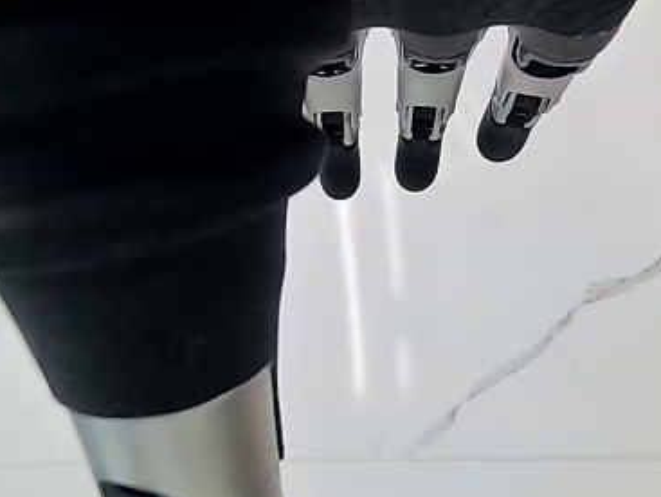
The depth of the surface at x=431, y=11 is 9.1cm.
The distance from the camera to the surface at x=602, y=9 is 9.8cm.
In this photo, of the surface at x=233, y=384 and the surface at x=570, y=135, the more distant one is the surface at x=570, y=135.
